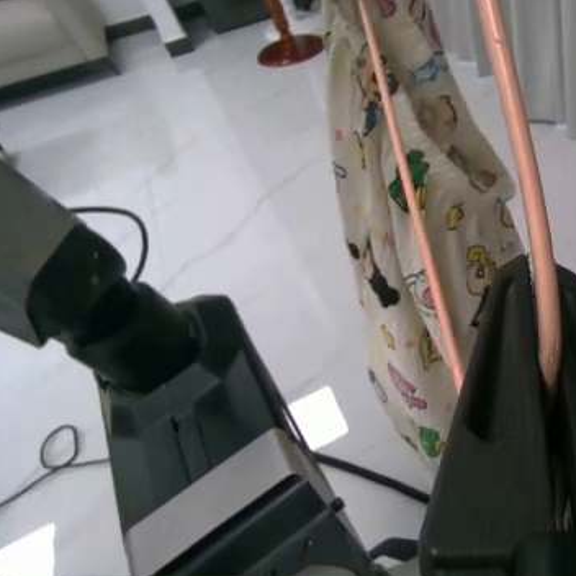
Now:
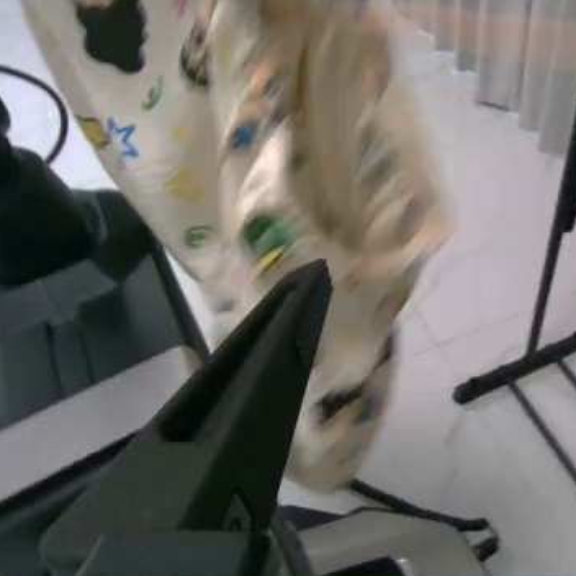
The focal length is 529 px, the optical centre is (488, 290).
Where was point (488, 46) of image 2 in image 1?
[526, 66]
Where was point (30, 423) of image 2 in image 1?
[170, 504]
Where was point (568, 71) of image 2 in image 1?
out of view
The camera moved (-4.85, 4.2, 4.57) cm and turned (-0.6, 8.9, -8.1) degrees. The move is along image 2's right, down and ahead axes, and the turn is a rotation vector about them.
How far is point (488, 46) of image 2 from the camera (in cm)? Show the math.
Match in image 1: (526, 66)
Lens distortion: small
Corrected for the turn = (526, 66) rotated by (0.6, -8.9, 8.1) degrees = (476, 62)
Disparity in y = 62 - 46 = 16 px
Pixels from centre = 62 - 290 = -228 px
Depth = (focal length · move down - pixels from centre · move ahead) / disparity = (529 · 4.2 - (-228) · 4.57) / 16 = (2221.8 - (-1041.96)) / 16 = 3263.76 / 16 = 204.0 cm
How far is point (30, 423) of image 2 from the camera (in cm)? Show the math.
Match in image 1: (170, 504)
Lens distortion: too large to triangulate
Depth by eye ≈ 33.0 cm
